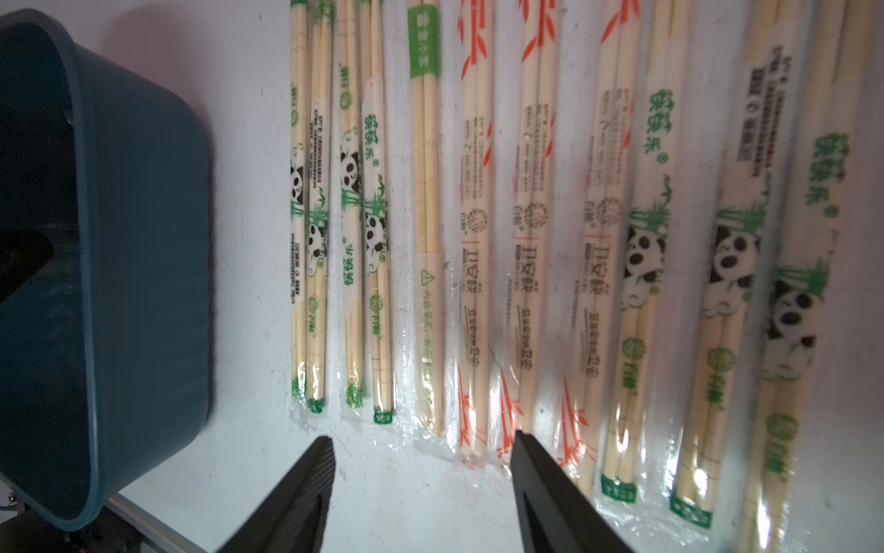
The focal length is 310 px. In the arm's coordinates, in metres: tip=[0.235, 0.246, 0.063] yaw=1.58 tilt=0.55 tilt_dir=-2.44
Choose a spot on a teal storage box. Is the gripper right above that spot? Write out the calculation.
Teal storage box: pixel (102, 141)
Where the gripper would land: (470, 393)
Error right in the picture ≈ -0.154 m
Error up in the picture ≈ 0.103 m
Picture right, in the arm's axes = (cos(yaw), sin(yaw)) = (cos(1.58), sin(1.58)) = (-0.009, 1.000)
Picture up, in the arm's axes = (-sin(yaw), cos(yaw)) = (-1.000, -0.009)
Move = error right × picture right + error up × picture up = -0.154 × (-0.009, 1.000) + 0.103 × (-1.000, -0.009) = (-0.102, -0.155) m
Goal = tip + move = (0.235, 0.246) + (-0.102, -0.155) = (0.133, 0.091) m
Distance to move = √((-0.102)² + (-0.155)²) = 0.186 m
Lined up (within 0.02 m)? 0.186 ≥ 0.02, so no
